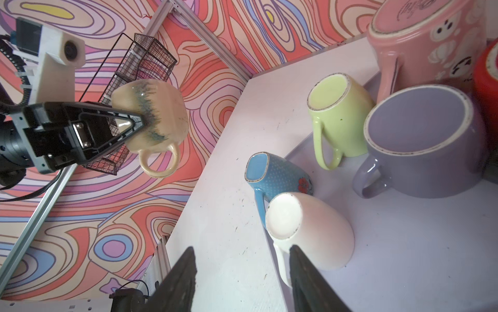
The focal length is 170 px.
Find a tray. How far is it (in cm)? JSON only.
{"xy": [422, 263], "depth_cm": 17.6}
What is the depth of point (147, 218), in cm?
67.3
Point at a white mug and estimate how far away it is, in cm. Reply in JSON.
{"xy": [305, 223], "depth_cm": 18.5}
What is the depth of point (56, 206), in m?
0.537
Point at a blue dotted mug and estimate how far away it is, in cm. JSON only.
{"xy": [274, 176], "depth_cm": 26.0}
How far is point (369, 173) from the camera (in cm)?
19.0
